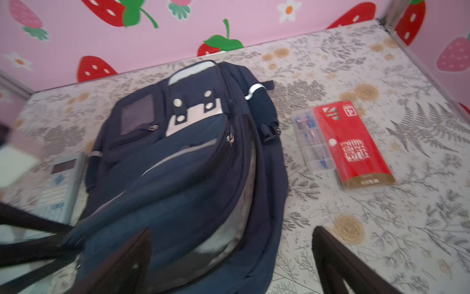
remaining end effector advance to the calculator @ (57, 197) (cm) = 20.3
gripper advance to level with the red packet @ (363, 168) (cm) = 16.4
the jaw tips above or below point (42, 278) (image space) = above
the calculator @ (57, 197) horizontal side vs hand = left
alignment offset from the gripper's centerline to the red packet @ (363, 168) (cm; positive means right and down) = (22.1, 7.2)
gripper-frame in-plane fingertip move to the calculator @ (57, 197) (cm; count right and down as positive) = (-36.4, 16.4)
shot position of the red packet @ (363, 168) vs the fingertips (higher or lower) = higher
